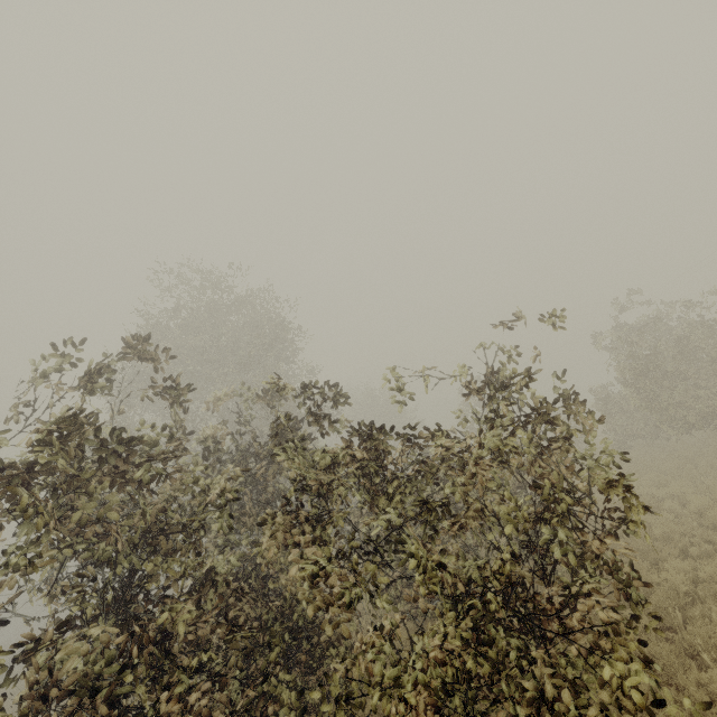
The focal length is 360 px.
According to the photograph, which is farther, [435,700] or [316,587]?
[316,587]

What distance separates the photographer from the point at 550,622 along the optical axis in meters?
3.98

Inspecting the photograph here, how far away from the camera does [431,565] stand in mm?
3275

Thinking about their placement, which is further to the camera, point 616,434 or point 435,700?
point 616,434

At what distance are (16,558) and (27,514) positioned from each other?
36 cm

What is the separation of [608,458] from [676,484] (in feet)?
37.8

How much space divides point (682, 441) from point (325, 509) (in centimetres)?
1968

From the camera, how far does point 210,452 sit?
276 inches

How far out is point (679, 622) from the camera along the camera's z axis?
21.3 ft

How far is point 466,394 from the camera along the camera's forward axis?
217 inches

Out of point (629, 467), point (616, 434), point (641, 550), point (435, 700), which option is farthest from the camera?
point (616, 434)

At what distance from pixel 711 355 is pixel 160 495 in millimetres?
19800

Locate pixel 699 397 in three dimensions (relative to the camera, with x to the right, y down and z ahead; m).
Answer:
(14.03, 1.59, 14.74)

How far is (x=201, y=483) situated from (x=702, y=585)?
9.64 metres

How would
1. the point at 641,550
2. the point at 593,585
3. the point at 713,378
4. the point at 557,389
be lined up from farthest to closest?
1. the point at 713,378
2. the point at 641,550
3. the point at 557,389
4. the point at 593,585

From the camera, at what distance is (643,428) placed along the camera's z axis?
60.6 ft

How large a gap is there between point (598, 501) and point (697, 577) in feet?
21.2

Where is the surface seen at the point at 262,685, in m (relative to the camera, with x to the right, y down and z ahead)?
(-1.25, 4.28, 4.70)

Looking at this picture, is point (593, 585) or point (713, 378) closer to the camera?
point (593, 585)

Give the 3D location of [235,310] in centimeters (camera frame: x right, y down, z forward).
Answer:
(-647, -251, 1891)

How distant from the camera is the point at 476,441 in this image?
15.4 ft

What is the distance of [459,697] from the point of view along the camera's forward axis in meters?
4.05

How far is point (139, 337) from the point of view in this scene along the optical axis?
232 inches
